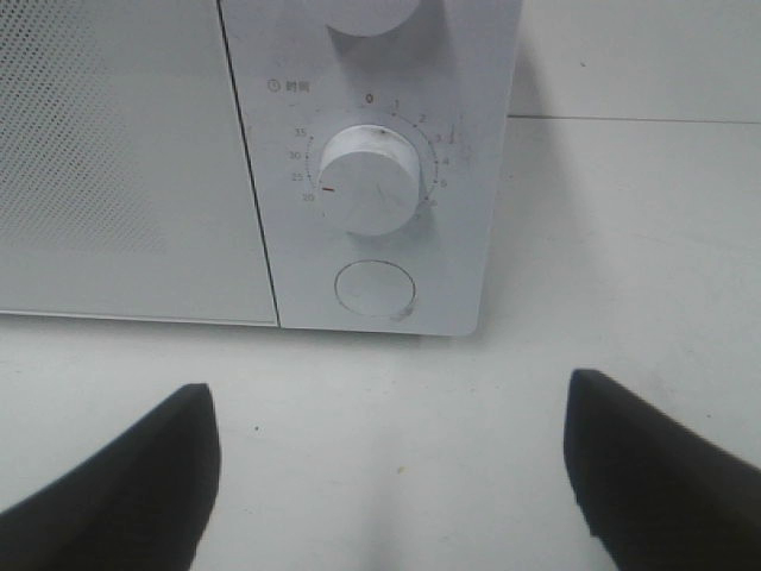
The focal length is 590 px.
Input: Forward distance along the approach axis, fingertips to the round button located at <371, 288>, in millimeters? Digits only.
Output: 138
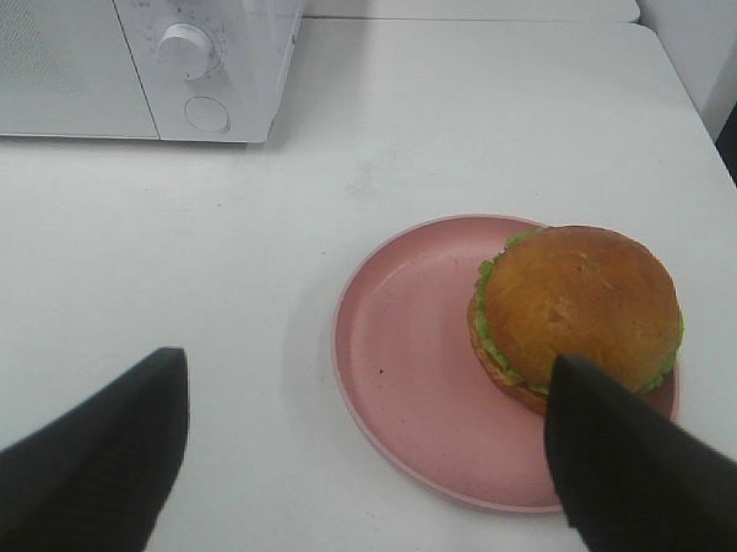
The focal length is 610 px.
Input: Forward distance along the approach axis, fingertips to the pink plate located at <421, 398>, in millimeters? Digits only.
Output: 220
